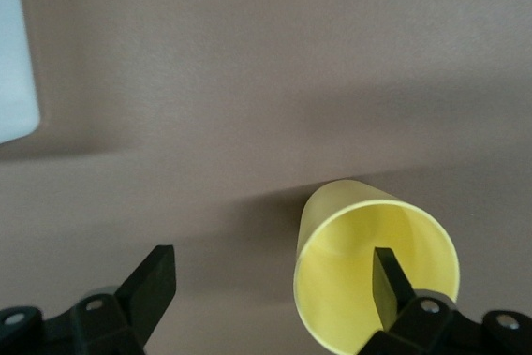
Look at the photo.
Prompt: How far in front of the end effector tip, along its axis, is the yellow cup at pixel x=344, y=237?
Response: 0.075 m

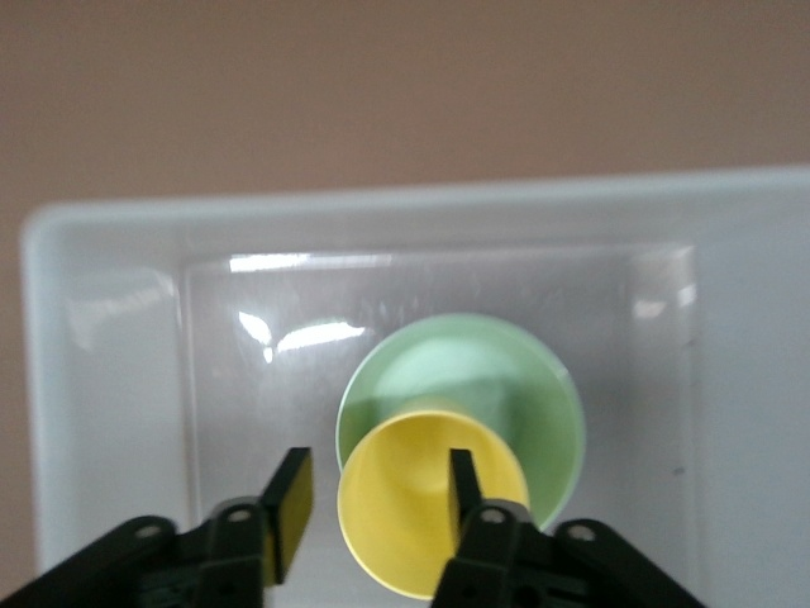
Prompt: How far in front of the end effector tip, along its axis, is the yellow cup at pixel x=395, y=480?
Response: 0.093 m

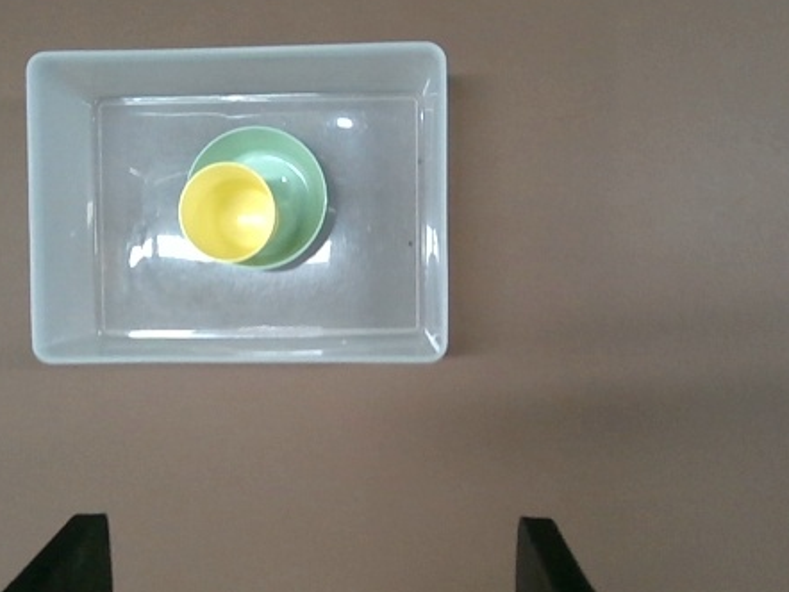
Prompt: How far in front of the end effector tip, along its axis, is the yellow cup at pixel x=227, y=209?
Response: 0.410 m

